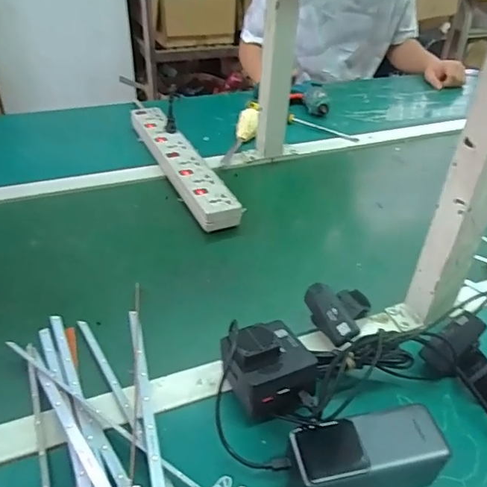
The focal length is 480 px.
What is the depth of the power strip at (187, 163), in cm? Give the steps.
Edge pixels: (140, 108), (230, 228)
Actual span ~ 25.8 cm
Apparent span = sqrt((230 - 140)**2 + (228 - 108)**2) = 150 px
Depth = focal length * actual span / apparent span = 480 * 25.8 / 150 = 82.6 cm
